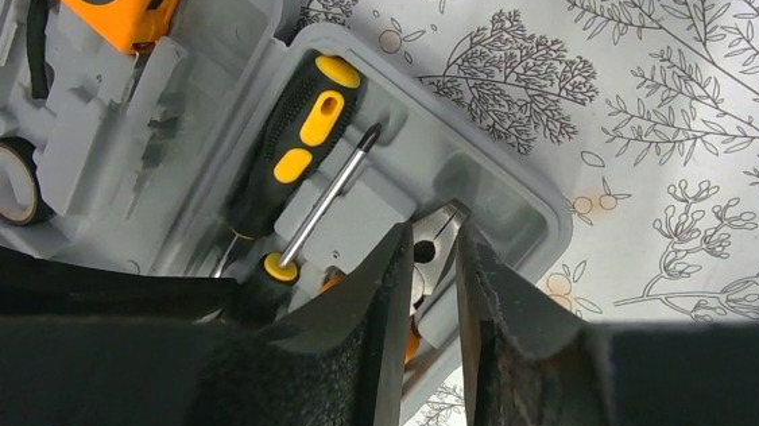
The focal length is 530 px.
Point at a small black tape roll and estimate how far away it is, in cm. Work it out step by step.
Pixel: (28, 210)
Edges: (26, 140), (26, 224)
Size in pixels = 224 − 140 = 84 px
Physical size ≈ 4.2 cm
Depth = focal length × physical size ÷ size in pixels = 530 × 4.2 ÷ 84 = 26.5 cm
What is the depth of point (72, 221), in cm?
26.0
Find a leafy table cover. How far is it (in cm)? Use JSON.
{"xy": [636, 8], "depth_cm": 17.4}
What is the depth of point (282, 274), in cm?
21.9
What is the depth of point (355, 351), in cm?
6.2
